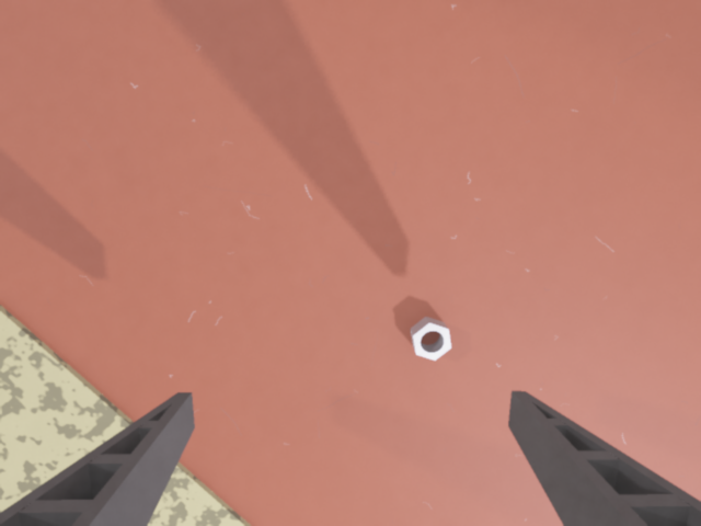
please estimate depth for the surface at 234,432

0.171 metres, roughly.

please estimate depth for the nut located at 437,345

0.161 metres, roughly.

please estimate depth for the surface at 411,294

0.159 metres, roughly.

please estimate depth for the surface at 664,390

0.172 metres, roughly.

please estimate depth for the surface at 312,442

0.173 metres, roughly.

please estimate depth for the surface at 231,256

0.153 metres, roughly.

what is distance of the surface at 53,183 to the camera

It's about 0.145 metres away.

